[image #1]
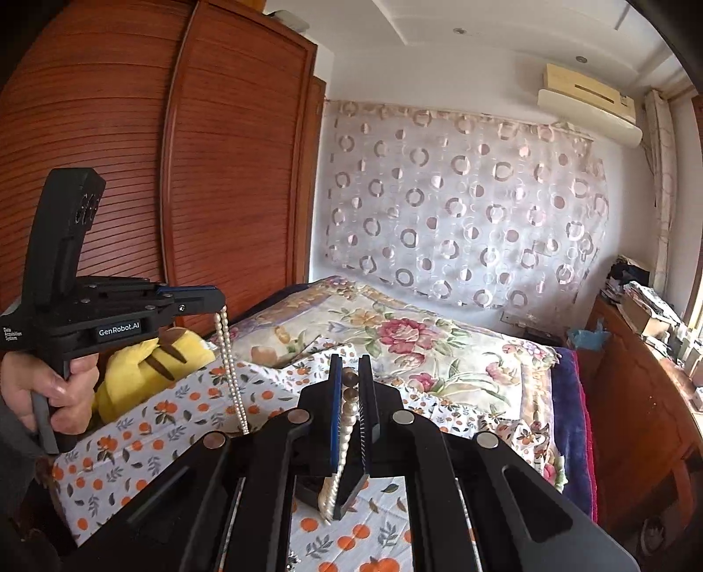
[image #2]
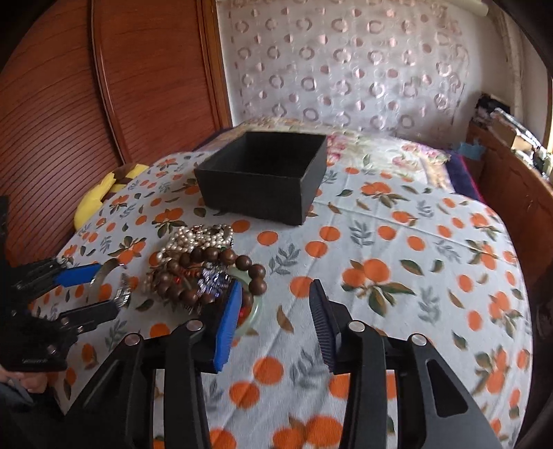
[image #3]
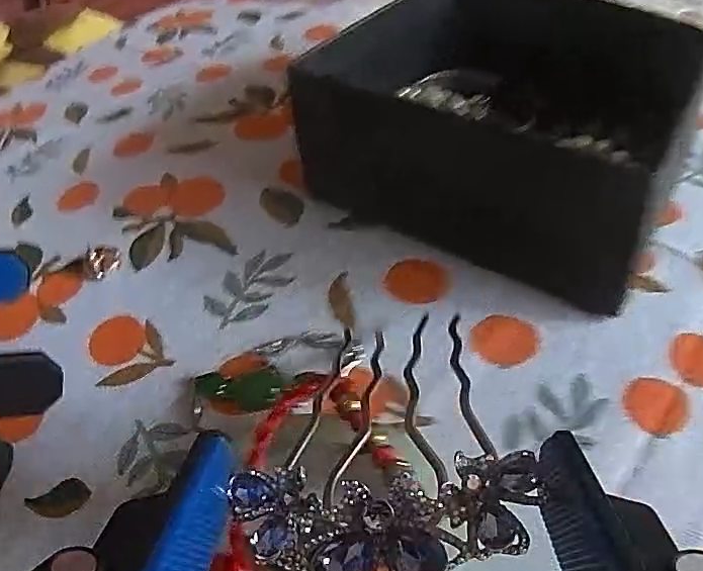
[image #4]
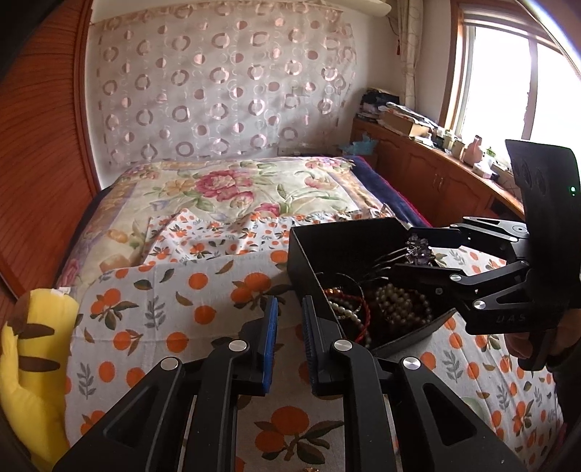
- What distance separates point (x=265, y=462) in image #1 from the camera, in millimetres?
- 59mm
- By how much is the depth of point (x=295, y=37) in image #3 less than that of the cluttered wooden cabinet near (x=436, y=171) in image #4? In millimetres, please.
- 864mm
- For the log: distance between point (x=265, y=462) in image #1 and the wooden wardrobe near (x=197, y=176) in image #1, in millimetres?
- 1011mm
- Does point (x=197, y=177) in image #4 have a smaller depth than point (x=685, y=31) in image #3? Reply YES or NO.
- NO
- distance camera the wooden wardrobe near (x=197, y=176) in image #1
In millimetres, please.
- 785mm
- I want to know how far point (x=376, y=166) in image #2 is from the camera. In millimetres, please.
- 841mm
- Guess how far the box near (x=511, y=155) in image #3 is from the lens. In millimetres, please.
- 166mm
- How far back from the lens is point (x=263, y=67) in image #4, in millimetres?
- 1375mm
